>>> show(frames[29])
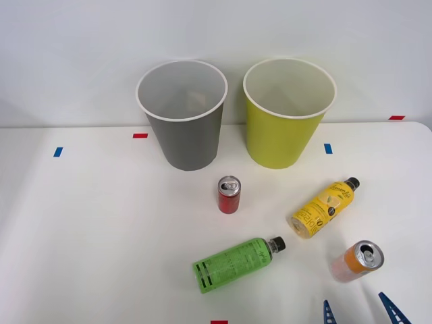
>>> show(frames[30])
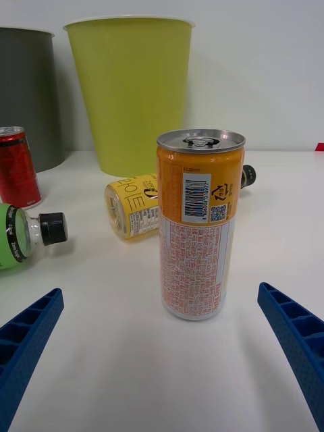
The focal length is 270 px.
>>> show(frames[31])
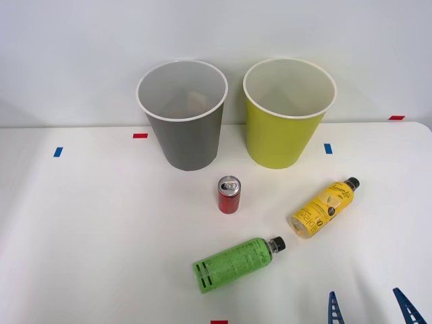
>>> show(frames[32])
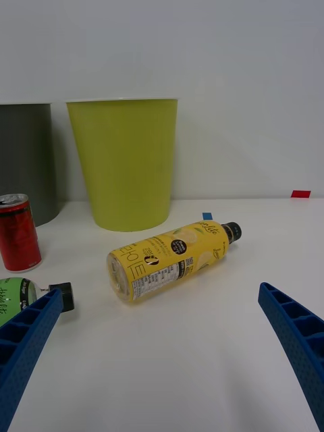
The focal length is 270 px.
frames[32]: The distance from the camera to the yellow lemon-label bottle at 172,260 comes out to 318 millimetres.
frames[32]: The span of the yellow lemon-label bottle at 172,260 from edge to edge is 65 millimetres.
